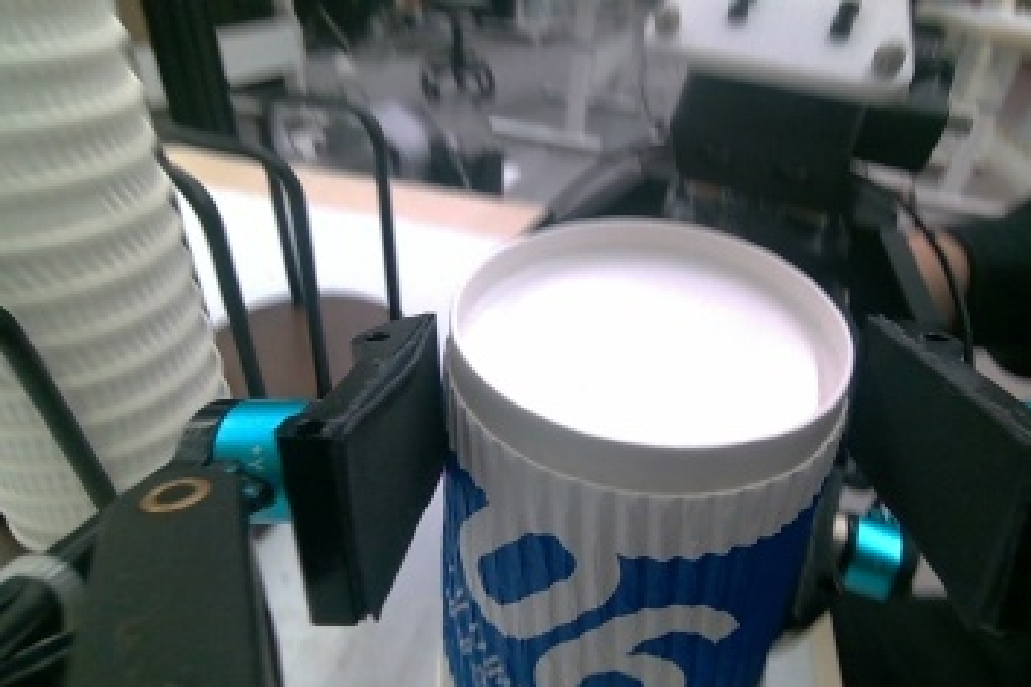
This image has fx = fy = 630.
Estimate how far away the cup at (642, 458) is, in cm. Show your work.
Real span ≈ 5.0 cm
Edges: (452, 458), (831, 458)
Span in the image = 831 − 452 = 379 px
Depth = focal length × real span / span in the image = 630 × 5.0 / 379 = 8.3 cm
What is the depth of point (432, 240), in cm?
47.9
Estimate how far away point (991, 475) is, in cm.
7.1
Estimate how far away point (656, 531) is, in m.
0.074
